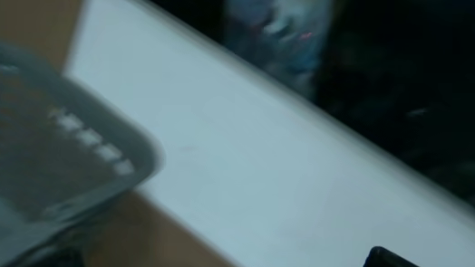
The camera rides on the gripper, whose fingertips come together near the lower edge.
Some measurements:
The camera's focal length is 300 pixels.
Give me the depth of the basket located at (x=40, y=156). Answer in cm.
40.9 centimeters
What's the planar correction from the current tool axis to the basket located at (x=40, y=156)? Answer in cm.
Left: 25.4 centimeters / down: 10.3 centimeters
